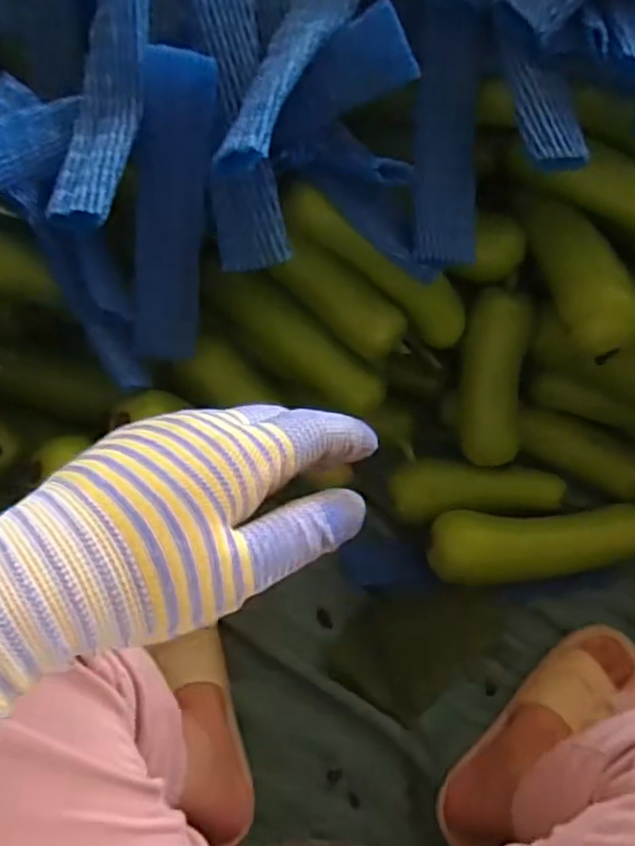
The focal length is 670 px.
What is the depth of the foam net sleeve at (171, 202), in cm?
54.1
